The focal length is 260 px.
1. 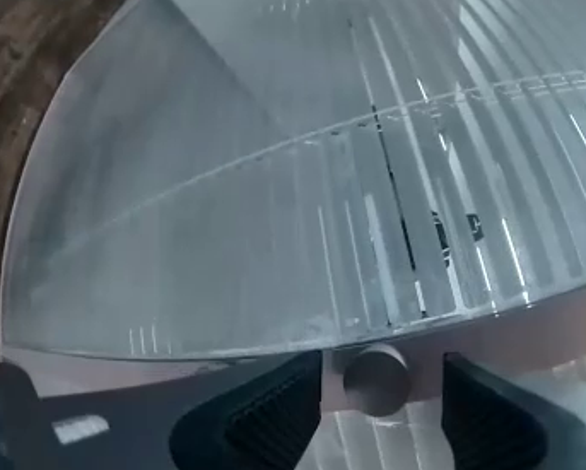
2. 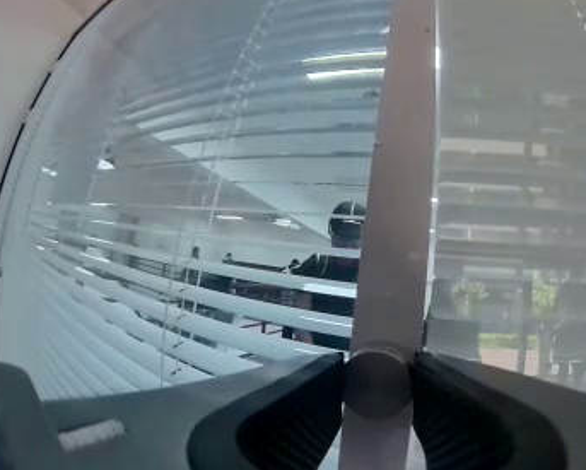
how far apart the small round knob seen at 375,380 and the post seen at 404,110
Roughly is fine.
0.12 m.

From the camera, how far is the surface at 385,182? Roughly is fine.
0.11 m.

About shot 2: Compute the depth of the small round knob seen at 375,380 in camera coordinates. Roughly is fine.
0.09 m.

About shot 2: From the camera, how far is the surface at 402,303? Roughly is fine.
0.10 m.

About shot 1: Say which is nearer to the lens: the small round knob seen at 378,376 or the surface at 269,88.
The small round knob seen at 378,376.

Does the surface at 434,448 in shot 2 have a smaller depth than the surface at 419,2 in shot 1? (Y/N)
Y.

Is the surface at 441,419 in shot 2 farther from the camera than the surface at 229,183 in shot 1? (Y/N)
N.

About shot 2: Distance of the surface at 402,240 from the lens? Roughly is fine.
0.10 m.

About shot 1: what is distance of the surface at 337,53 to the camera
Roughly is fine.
0.21 m.

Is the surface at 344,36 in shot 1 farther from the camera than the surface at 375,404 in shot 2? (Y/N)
Y.

